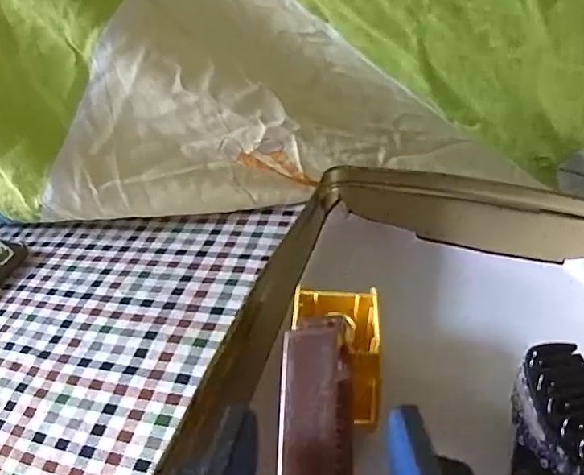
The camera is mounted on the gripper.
nearer to lens (point (13,461) / point (11,128)): point (13,461)
point (25,230) z distance from camera: 13.4 inches
real distance point (11,128) to point (239,352): 8.9 inches
point (324,357) to point (401,80) straight line: 7.1 inches
